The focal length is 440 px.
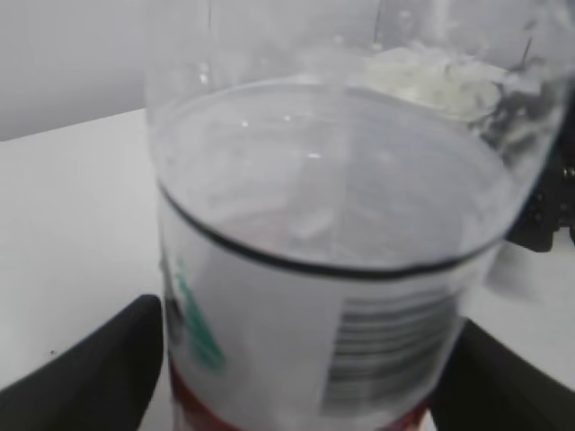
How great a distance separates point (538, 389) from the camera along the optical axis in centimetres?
7.8

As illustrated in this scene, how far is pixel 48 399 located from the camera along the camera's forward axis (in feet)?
0.23

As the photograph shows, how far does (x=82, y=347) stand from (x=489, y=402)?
81 mm

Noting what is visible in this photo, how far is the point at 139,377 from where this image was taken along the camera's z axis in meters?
0.10

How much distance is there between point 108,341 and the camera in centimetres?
9.1

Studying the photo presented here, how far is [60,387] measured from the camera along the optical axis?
7.5 centimetres

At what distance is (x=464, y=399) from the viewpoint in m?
0.10

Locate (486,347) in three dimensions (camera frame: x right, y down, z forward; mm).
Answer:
(41, 30, 92)

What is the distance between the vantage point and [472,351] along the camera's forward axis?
93 millimetres

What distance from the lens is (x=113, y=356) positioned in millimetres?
91

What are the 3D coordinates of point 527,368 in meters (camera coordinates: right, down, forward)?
(0.046, 0.032, 0.086)

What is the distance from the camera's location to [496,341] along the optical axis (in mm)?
93

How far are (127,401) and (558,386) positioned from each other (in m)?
0.09

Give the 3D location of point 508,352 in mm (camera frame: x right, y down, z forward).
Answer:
(44, 30, 89)
